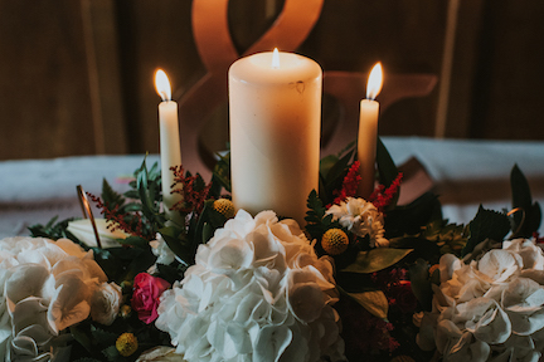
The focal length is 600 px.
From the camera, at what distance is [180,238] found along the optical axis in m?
0.54

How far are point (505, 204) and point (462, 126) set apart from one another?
100 cm

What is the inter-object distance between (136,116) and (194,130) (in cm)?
111

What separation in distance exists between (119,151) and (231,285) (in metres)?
1.73

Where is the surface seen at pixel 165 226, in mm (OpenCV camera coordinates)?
(-98, 42, 554)

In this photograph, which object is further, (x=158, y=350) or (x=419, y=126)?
(x=419, y=126)

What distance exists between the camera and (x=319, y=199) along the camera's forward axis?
543 mm

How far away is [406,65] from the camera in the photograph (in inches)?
44.7

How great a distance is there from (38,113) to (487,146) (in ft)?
4.81

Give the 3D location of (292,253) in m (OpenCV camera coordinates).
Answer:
(0.02, 0.06, 0.47)

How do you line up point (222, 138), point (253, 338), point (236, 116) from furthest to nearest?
point (222, 138)
point (236, 116)
point (253, 338)

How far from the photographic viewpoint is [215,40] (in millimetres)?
1019

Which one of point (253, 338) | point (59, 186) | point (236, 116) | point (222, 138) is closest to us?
point (253, 338)

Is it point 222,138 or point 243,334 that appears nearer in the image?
point 243,334

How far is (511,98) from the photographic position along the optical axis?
206 cm

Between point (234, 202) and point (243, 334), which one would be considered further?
point (234, 202)

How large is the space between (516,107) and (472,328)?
178 cm

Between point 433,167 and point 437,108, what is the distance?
856 mm

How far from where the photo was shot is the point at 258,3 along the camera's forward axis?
1.88 meters

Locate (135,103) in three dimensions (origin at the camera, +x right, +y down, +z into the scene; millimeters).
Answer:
(-467, -264, 2065)

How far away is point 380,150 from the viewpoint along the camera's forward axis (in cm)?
63

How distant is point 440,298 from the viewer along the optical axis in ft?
1.67

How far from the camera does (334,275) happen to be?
1.68 feet
